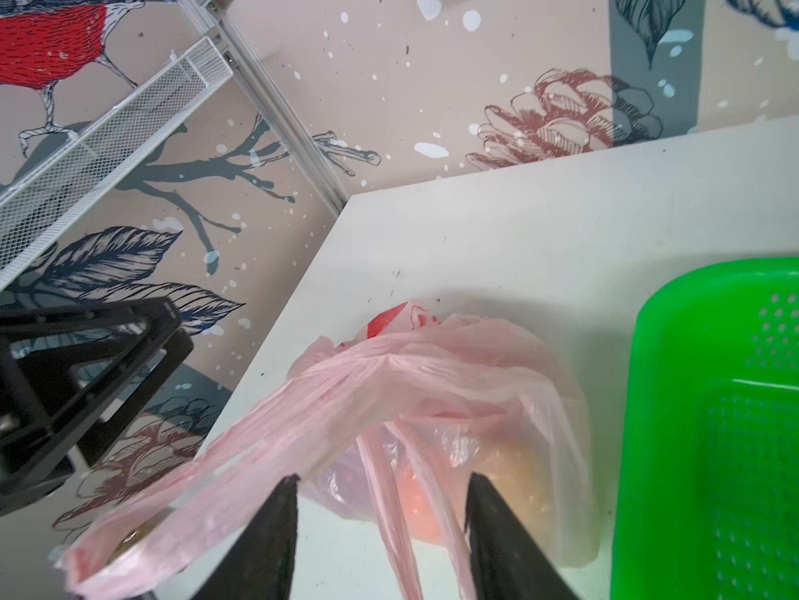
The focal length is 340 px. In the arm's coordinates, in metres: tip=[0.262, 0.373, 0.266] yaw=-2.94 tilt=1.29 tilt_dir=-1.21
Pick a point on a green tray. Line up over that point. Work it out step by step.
Green tray: at (742, 509)
Spot straight below the gripper: (548, 590)
Offset right in the picture ~ 0.136 m
Offset up in the picture ~ 0.031 m
Picture right, in the arm's axes = (cos(yaw), sin(yaw)) = (cos(-2.94), sin(-2.94)) = (-0.980, -0.200)
Picture up, in the arm's axes = (-sin(yaw), cos(yaw)) = (0.200, -0.980)
Move = offset right * picture right + offset up * picture up = 0.136 * (-0.980, -0.200) + 0.031 * (0.200, -0.980) = (-0.127, -0.058) m
New position = tip + move = (0.262, 0.373) + (-0.127, -0.058) = (0.135, 0.315) m
Distance to move = sqrt((-0.127)**2 + (-0.058)**2) = 0.140 m
Lined up already (within 0.02 m)? 0.140 >= 0.02, so no
